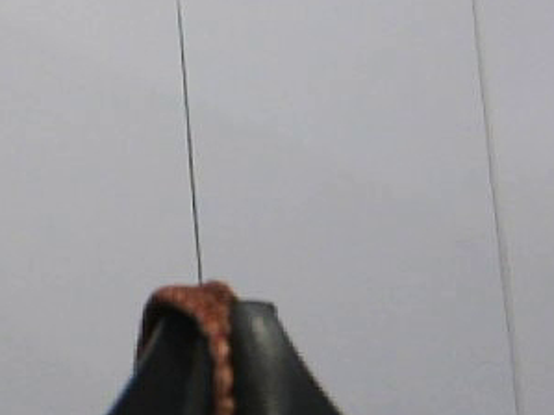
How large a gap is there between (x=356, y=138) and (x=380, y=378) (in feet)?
0.918

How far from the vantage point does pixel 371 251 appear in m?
1.087

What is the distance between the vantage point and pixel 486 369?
1.161 meters

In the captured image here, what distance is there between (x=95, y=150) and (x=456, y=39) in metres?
0.490

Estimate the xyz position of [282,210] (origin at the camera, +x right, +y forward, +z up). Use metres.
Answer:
(0.006, 1.032, -0.003)

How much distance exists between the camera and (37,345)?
907 millimetres

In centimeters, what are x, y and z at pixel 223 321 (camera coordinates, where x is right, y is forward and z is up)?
(-0.6, 11.0, -1.3)

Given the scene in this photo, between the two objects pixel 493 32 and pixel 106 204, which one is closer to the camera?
pixel 106 204

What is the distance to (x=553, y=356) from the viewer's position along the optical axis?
47.77 inches

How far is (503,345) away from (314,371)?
26.7 centimetres

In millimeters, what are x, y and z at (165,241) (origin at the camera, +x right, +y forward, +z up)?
(-118, 967, -36)

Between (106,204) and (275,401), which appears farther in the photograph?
(106,204)

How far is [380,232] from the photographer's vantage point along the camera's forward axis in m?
1.093

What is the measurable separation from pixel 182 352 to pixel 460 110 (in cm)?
108.4

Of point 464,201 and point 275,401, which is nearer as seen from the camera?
point 275,401

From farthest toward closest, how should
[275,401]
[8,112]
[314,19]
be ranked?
[314,19] > [8,112] > [275,401]

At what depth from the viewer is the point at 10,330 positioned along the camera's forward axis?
89.4cm

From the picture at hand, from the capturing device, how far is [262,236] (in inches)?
40.13

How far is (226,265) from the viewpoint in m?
1.000

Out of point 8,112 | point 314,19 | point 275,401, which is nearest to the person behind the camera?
point 275,401

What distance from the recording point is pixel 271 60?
1.025 metres

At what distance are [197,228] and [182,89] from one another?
0.151m

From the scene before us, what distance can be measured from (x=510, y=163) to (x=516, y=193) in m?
0.038
